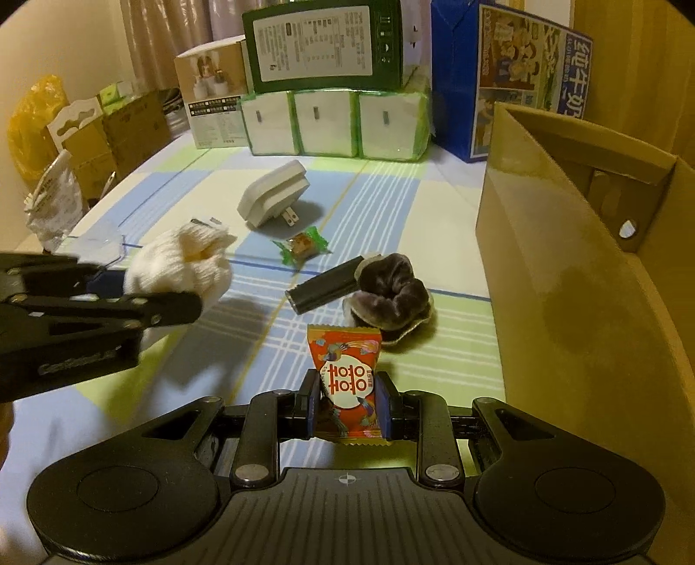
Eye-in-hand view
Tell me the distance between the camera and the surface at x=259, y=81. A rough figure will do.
The camera sees the surface at x=259, y=81 at a depth of 35 centimetres.
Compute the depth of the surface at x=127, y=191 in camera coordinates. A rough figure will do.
The image puts the surface at x=127, y=191 at a depth of 42 centimetres.
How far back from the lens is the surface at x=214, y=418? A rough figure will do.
From the viewpoint of this photo, the surface at x=214, y=418 is 8 centimetres away.
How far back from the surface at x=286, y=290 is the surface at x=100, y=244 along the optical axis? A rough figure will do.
The distance from the camera to the surface at x=100, y=244 exceeds that to the surface at x=286, y=290 by 9 centimetres.
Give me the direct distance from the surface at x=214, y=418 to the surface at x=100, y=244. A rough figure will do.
Going straight from the surface at x=214, y=418 to the surface at x=100, y=244 covers 40 centimetres.
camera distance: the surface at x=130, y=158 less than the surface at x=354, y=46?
no
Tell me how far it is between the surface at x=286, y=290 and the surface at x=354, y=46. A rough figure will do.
The Euclidean distance from the surface at x=286, y=290 to the surface at x=354, y=46 measures 30 centimetres.
